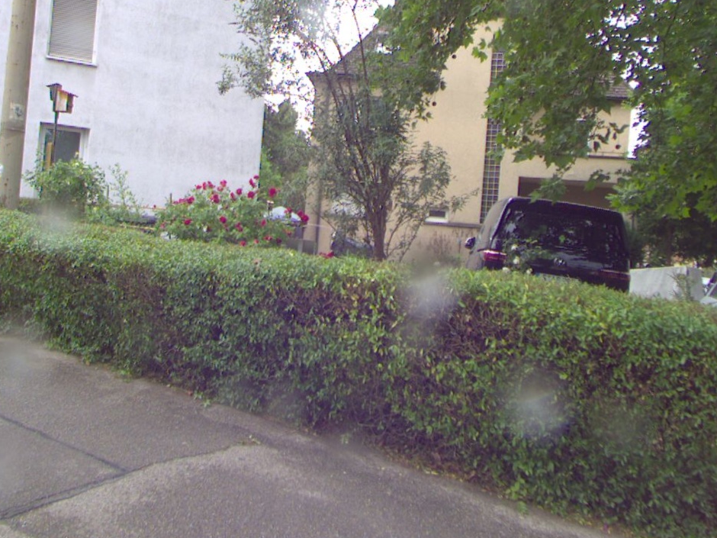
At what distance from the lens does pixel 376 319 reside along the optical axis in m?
4.37

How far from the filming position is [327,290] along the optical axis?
15.2 ft

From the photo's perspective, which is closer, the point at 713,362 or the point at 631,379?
the point at 713,362

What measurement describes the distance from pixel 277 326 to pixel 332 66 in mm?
2530

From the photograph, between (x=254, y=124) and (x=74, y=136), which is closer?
(x=74, y=136)

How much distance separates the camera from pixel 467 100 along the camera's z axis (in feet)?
87.5

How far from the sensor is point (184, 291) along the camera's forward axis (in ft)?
17.0

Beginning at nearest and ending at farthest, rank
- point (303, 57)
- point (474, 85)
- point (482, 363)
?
point (482, 363) < point (303, 57) < point (474, 85)

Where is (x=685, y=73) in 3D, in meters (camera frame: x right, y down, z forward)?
(2.69, -1.56, 6.46)

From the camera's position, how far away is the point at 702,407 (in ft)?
11.8

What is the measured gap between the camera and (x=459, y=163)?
26.7 m

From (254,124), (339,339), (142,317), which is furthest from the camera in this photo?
(254,124)

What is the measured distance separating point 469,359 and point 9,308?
473cm

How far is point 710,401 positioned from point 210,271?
10.0 feet

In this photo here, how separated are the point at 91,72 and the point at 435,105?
791 centimetres

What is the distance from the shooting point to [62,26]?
13.5 meters

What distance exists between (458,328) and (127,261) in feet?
8.55

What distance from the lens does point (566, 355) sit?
12.7 ft

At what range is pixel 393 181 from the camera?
25.7 ft

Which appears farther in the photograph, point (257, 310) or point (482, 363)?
point (257, 310)

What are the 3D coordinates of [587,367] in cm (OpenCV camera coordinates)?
(111, 46, 386)

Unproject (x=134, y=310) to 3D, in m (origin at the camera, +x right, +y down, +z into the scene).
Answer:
(-1.67, 0.30, 5.47)

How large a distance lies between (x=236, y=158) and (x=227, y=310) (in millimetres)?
10513
